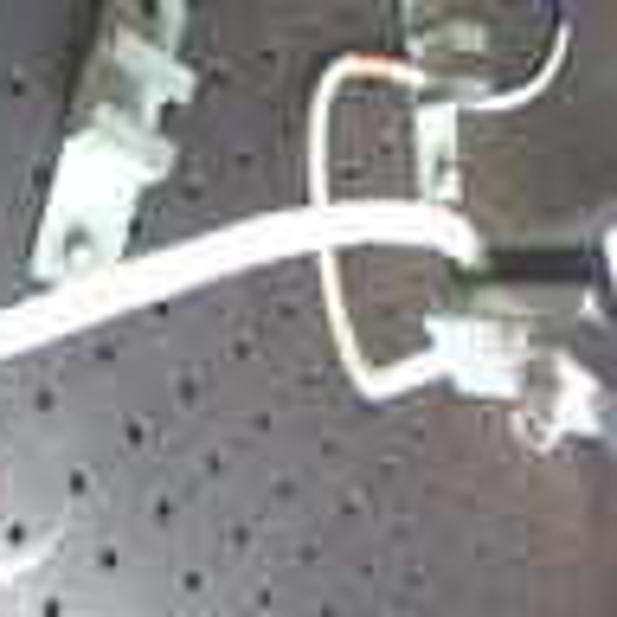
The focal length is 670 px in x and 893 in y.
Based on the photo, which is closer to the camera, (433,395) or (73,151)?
(73,151)

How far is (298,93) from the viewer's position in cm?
27.4

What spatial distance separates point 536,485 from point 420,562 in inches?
3.95

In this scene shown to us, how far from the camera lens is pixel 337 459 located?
286 mm

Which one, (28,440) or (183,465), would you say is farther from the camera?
(183,465)

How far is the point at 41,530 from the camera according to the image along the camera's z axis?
0.21 metres

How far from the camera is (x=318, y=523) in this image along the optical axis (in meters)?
0.28

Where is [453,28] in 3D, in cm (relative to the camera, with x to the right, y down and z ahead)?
(6.8, -9.8, 30.2)

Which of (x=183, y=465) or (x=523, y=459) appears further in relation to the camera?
(x=523, y=459)

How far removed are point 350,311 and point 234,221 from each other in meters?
0.06

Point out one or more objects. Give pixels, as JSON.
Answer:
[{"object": "cable", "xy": [202, 266]}, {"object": "fixture", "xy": [125, 99]}]

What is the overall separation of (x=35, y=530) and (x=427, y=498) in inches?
7.33

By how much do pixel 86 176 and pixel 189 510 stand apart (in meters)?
0.10

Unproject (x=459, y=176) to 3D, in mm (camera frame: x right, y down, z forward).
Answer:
(76, -50, 333)

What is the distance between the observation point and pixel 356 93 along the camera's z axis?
11.57 inches

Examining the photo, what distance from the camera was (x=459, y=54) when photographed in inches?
12.64

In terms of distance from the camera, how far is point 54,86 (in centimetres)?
21.2

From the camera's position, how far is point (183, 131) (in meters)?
0.24
